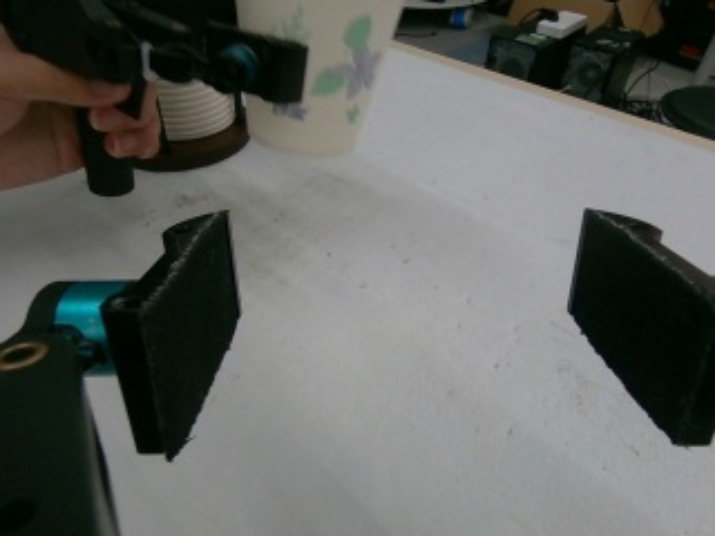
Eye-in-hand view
Could you tell me how far apart the point at (658, 255) and the tabletop seen at (430, 255) really are?
about 19.8cm
The tabletop seen at (430, 255) and the point at (678, 204): which one is nearer to the camera?
the tabletop seen at (430, 255)
Assess if the point at (278, 217) is at a larger distance from the camera than the point at (658, 255). Yes or no?
yes
Between the point at (224, 374) and the point at (557, 246), which is at greater depth?
the point at (557, 246)
